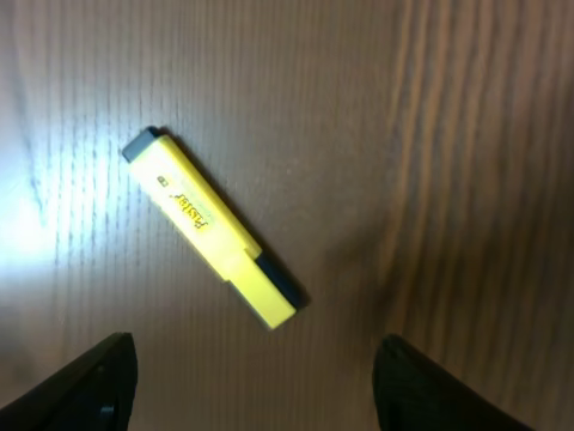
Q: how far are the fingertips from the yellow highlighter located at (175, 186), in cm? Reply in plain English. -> The straight-line distance between the gripper tips and the yellow highlighter located at (175, 186) is 11.0 centimeters.
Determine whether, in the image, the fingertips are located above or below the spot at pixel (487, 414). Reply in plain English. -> The fingertips appear above the spot at pixel (487, 414) in the image.
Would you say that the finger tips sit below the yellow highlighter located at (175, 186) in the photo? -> Yes.
